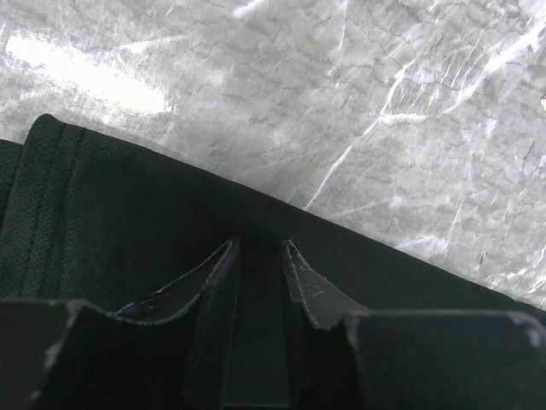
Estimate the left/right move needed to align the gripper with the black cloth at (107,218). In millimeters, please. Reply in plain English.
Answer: Taken left-right from the claw, the black cloth at (107,218) is located 60mm to the left.
